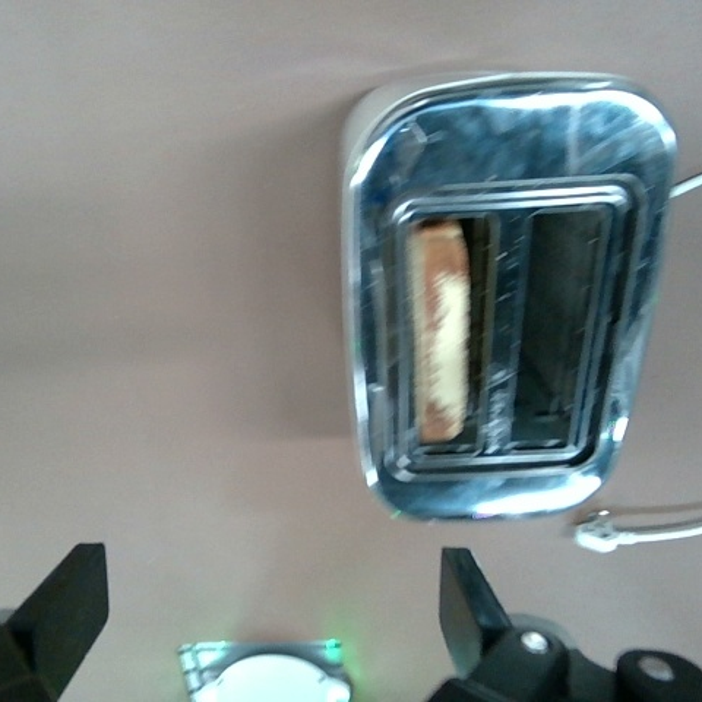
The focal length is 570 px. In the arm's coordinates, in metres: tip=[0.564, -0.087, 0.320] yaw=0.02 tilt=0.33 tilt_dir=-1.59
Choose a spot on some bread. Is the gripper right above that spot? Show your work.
Bread: pixel (438, 329)
Where the gripper would land: (303, 254)
Error right in the image ≈ 0.065 m
Error up in the image ≈ 0.026 m, after correcting for the viewing angle (in raw pixels, the point is below the landing spot)
Image right, in the arm's axes = (cos(yaw), sin(yaw)) = (cos(0.02), sin(0.02)) = (1.000, 0.020)
Image up, in the arm's axes = (-sin(yaw), cos(yaw)) = (-0.020, 1.000)
Move = error right × image right + error up × image up = 0.065 × (1.000, 0.020) + 0.026 × (-0.020, 1.000) = (0.064, 0.027) m
New position = tip + move = (0.564, -0.087) + (0.064, 0.027) = (0.628, -0.060) m
Distance to move = √(0.064² + 0.027²) = 0.069 m
Lined up (within 0.02 m)? 0.069 ≥ 0.02, so no
